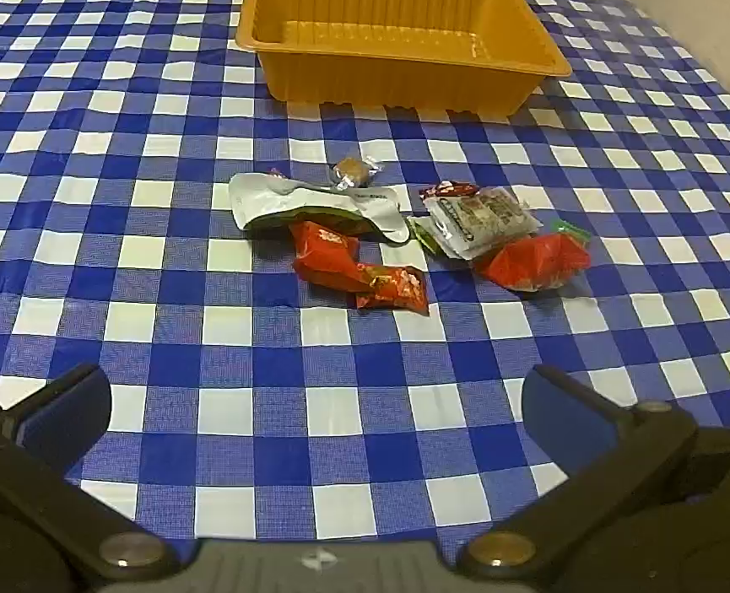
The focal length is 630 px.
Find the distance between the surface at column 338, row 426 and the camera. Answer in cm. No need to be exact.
Around 32 centimeters.
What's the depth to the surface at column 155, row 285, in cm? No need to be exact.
Around 36 centimeters.
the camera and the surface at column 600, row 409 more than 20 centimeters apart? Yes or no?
No.
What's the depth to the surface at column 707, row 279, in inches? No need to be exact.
Around 17 inches.
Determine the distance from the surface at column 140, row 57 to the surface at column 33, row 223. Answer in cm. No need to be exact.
Around 23 centimeters.
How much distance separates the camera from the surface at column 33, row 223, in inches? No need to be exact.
Around 15 inches.
